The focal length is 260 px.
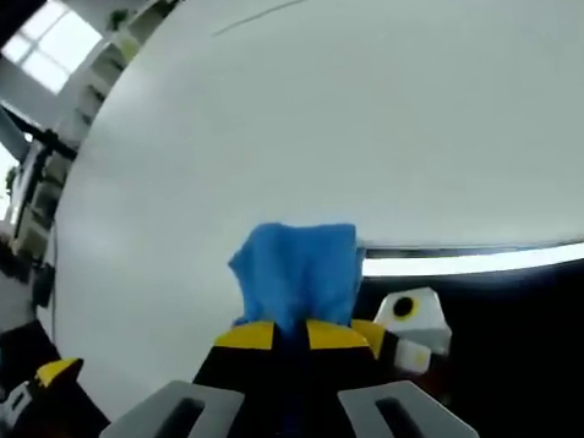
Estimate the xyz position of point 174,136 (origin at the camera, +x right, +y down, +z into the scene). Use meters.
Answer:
(-0.135, -0.094, 0.264)

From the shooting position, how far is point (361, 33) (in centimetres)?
20.0

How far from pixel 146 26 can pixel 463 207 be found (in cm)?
406.7

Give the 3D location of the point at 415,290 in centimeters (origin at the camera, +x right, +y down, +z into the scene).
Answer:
(6.2, 3.6, 11.5)

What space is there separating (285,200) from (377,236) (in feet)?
0.216

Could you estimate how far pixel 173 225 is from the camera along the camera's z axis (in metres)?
0.212

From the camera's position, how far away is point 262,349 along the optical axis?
3.20 inches

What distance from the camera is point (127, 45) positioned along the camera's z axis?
2.314 meters

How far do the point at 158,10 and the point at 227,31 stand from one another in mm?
3908

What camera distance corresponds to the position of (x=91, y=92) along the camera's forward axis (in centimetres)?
298.6

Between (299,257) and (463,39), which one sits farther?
(463,39)

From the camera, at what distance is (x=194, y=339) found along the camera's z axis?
0.164m

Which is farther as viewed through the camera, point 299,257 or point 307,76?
point 307,76

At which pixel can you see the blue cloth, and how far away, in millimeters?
[295,273], 114 millimeters

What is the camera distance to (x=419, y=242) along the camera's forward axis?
12.8 centimetres

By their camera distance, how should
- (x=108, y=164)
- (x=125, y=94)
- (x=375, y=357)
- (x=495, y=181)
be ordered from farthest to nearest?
1. (x=125, y=94)
2. (x=108, y=164)
3. (x=495, y=181)
4. (x=375, y=357)

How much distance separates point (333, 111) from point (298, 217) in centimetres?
8.5

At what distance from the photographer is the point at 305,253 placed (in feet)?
0.394
